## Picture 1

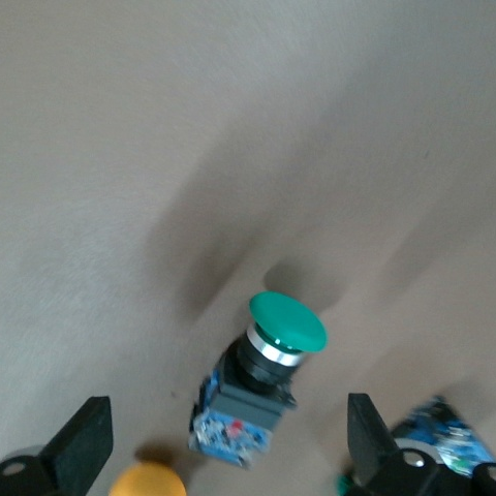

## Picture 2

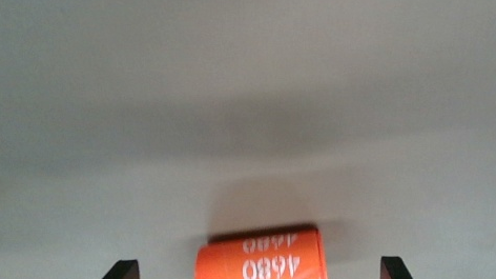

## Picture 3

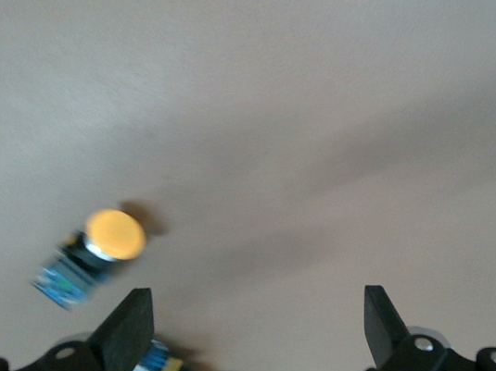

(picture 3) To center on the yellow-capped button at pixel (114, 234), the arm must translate left.
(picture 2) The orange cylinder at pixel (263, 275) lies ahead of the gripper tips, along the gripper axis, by 3 inches.
